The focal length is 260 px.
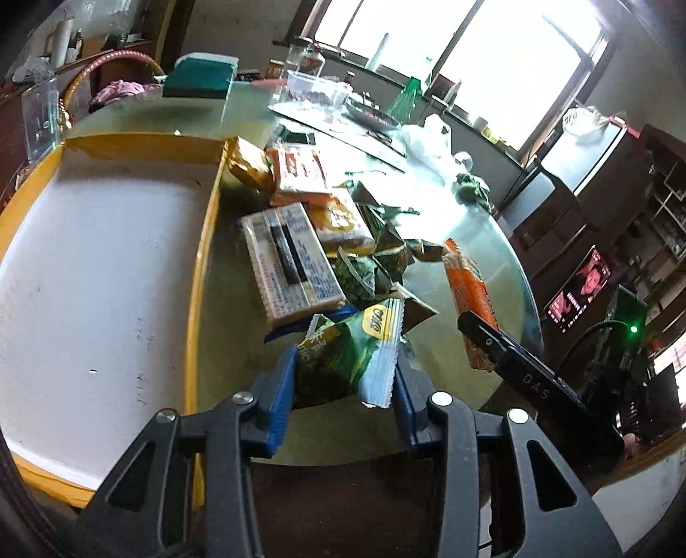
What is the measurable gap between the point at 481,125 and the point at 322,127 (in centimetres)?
142.7

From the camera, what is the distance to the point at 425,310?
8.29 inches

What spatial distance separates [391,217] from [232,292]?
246mm

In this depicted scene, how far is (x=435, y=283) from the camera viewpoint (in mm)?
346

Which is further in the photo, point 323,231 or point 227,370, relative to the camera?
point 323,231

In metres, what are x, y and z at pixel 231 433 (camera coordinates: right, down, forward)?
(-0.031, 0.042, 0.061)

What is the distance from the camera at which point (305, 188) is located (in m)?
0.236

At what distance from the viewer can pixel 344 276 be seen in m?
0.207

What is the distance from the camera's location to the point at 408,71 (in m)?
1.208

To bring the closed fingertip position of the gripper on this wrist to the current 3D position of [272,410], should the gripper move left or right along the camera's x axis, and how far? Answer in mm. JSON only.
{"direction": "left", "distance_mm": 21}

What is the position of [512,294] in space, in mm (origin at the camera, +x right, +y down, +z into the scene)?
(331, 22, 430)

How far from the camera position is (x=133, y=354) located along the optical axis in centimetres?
12.6

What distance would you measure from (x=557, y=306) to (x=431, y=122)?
581 millimetres

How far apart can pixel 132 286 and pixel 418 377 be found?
0.635ft

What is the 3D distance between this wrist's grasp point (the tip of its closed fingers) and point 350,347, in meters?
0.030

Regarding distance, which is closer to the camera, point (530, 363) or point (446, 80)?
point (530, 363)

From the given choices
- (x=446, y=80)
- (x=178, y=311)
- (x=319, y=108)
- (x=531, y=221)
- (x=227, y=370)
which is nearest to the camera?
(x=178, y=311)

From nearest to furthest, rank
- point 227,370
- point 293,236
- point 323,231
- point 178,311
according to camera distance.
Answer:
point 178,311
point 227,370
point 293,236
point 323,231

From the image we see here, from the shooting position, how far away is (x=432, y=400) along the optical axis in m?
0.075

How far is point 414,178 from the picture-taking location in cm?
50.8

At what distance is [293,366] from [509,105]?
6.482ft

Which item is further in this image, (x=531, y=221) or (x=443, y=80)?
(x=443, y=80)

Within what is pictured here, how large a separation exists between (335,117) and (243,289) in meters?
0.514

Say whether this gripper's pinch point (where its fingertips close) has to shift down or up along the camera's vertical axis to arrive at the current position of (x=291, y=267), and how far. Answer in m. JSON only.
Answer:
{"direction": "up", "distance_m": 0.046}

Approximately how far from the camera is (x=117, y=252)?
0.155 meters

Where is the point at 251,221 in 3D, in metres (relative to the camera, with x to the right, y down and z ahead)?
(-0.075, -0.052, 0.210)

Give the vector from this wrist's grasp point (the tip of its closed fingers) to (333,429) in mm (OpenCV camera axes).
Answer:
(-5, 80, 56)
